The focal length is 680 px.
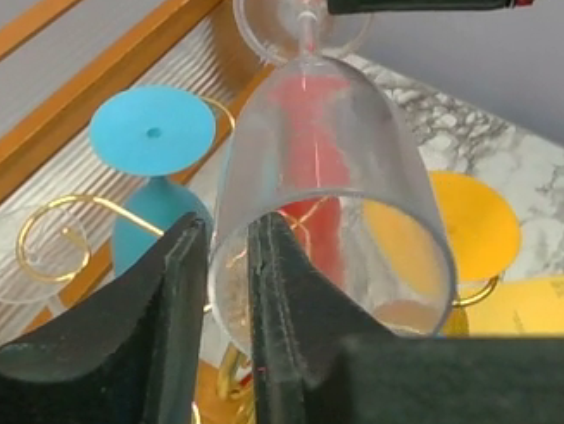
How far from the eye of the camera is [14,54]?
0.528 m

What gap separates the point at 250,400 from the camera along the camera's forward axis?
638 millimetres

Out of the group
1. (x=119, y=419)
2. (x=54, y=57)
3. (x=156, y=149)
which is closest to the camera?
(x=119, y=419)

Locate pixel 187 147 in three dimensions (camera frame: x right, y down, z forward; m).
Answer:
(-0.056, -0.038, 0.396)

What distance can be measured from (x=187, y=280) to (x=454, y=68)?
888 mm

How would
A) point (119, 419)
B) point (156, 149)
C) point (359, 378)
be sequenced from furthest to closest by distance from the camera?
point (156, 149) > point (119, 419) > point (359, 378)

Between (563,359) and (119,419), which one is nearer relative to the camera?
(563,359)

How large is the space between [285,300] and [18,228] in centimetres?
71.5

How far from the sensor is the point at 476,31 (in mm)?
877

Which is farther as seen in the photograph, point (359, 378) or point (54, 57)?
point (54, 57)

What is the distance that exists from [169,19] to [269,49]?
9.94 inches

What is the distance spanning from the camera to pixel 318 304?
0.306 ft

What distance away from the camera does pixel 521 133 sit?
35.34 inches

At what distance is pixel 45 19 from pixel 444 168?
519 mm

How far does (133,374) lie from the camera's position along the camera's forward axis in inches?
2.71

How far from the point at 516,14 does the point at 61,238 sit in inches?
23.96

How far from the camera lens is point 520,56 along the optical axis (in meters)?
0.869

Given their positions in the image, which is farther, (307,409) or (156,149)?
(156,149)

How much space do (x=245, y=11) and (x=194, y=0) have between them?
0.269 meters

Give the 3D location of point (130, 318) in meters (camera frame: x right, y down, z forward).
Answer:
(-0.019, 0.013, 0.088)

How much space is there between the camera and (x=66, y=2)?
54.7cm

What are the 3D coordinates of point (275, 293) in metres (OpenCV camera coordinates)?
(-0.001, 0.011, 0.097)

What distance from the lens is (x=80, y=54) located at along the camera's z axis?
0.584 meters
